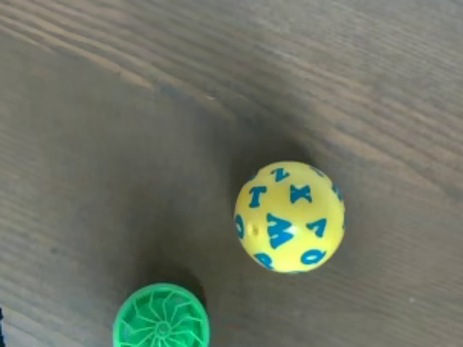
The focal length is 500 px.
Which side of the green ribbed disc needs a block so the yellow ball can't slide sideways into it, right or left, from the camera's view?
right
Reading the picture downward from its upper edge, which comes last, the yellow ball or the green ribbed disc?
the green ribbed disc
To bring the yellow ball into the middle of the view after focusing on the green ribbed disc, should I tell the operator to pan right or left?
right
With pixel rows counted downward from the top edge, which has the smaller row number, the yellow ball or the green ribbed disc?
the yellow ball
